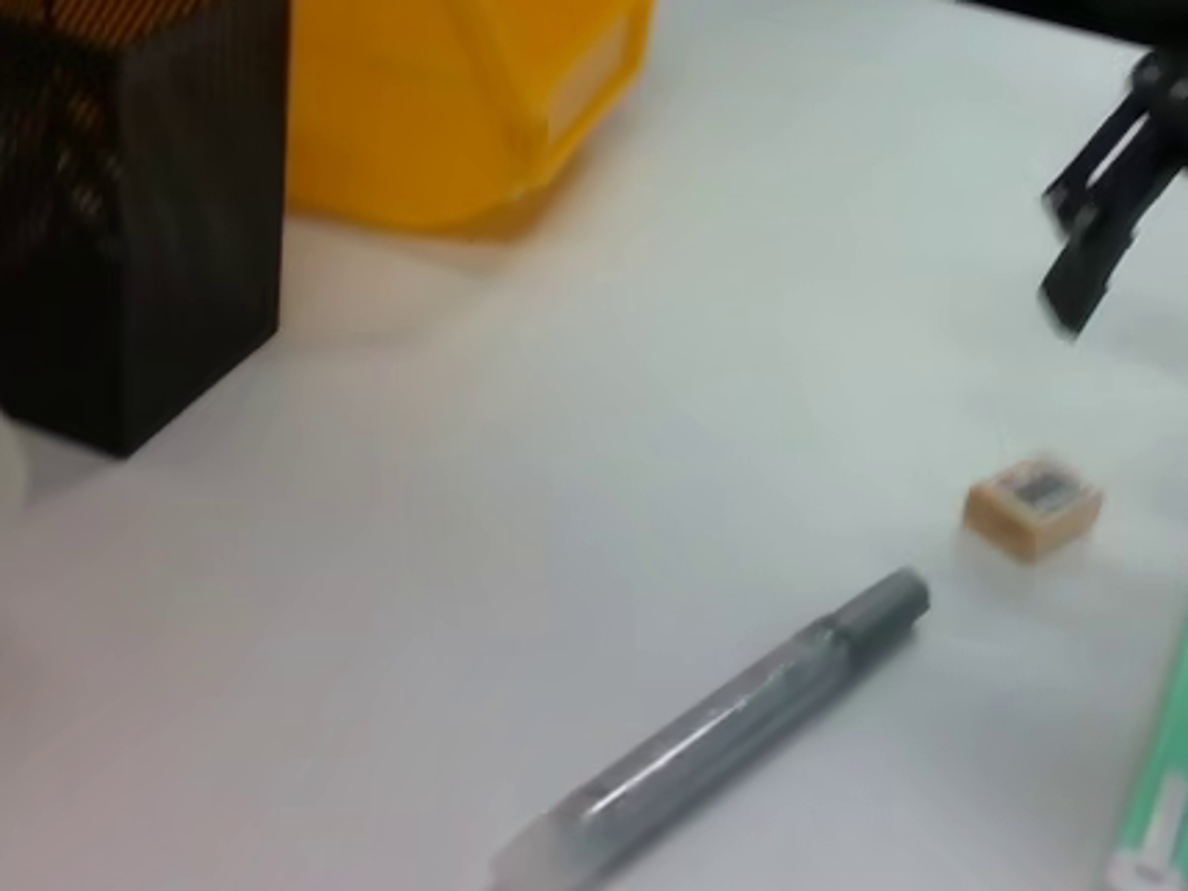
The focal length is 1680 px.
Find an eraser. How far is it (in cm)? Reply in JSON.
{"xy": [1034, 507], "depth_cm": 43.0}
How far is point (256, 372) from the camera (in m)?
0.446
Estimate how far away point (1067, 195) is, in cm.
42.3
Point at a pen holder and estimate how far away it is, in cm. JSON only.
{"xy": [65, 153], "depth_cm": 36.9}
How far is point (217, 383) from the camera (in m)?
0.438
